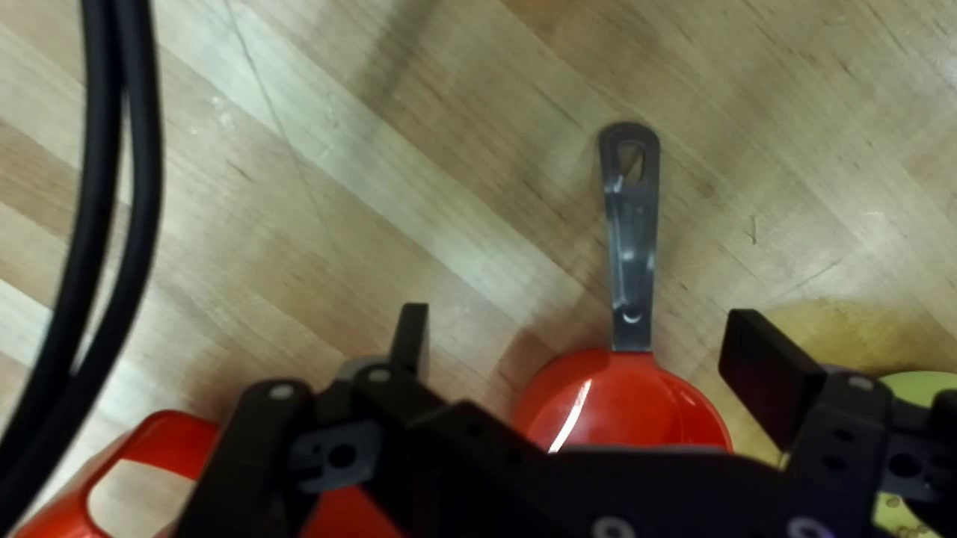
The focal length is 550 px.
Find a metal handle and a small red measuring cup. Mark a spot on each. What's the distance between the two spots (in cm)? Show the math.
Metal handle: pixel (629, 196), depth ≈ 18.1 cm
Small red measuring cup: pixel (599, 398), depth ≈ 21.0 cm
Difference in the image plane ≈ 7.4 cm
Depth difference = 21.0 - 18.1 = 2.9 cm
Total distance = sqrt(difference in the image plane^2 + depth difference^2) = sqrt(7.4^2 + 2.9^2) = 7.9 cm
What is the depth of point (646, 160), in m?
0.183
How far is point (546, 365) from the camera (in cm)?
21.2
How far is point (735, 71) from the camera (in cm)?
18.3
